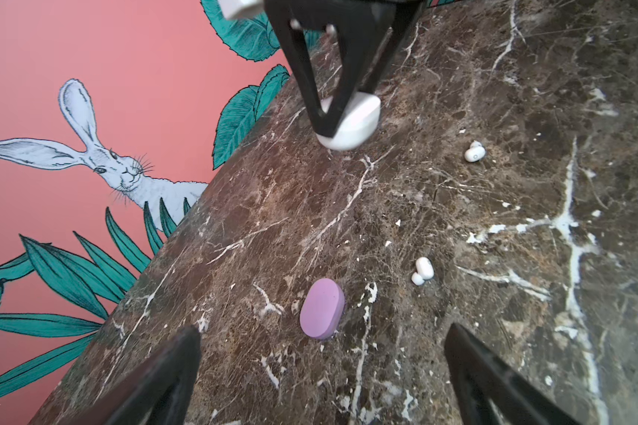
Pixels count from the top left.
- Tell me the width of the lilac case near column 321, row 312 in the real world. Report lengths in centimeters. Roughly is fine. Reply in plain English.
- I'd estimate 4 centimeters.
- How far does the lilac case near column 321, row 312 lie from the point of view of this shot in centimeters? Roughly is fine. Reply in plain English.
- Its depth is about 27 centimeters.
